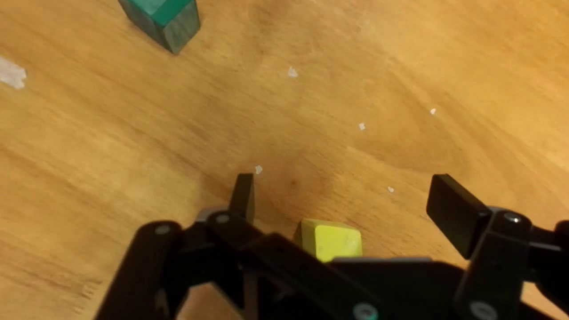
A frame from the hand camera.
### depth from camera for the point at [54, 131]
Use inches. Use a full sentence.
The distance between the camera and the point at [54, 131] comes out to 8.5 in.

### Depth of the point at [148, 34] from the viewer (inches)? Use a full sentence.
Seen from the camera, the point at [148, 34] lies at a depth of 8.9 in.

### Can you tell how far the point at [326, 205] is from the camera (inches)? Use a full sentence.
From where the picture was taken, the point at [326, 205] is about 9.5 in away.

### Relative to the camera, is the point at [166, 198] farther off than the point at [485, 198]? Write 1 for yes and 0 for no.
0

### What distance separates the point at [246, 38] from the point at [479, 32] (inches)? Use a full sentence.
The actual distance between the point at [246, 38] and the point at [479, 32] is close to 7.7 in.

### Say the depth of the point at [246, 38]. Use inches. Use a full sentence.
Seen from the camera, the point at [246, 38] lies at a depth of 9.6 in.

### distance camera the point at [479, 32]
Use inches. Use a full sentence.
From the lens, the point at [479, 32] is about 10.8 in away.

